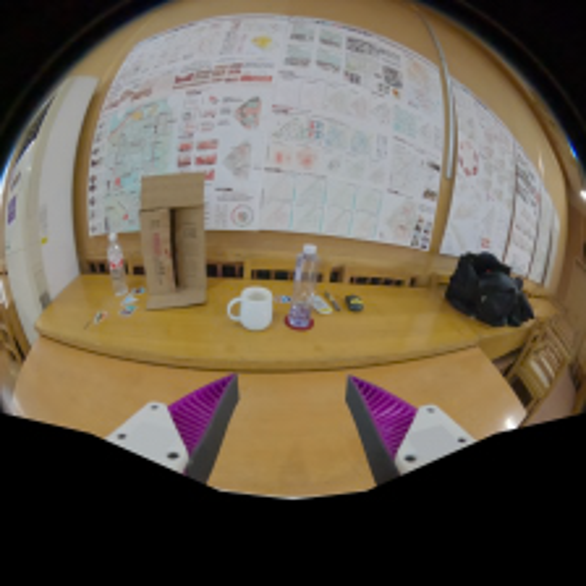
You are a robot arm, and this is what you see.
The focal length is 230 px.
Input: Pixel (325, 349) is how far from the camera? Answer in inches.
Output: 23.1 inches
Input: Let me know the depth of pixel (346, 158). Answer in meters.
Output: 0.764 meters
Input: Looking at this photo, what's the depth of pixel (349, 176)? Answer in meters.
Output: 0.802 meters
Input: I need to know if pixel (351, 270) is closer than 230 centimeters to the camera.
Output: Yes
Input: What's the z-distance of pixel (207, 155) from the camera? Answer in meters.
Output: 0.692 meters
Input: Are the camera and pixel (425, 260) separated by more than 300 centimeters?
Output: No
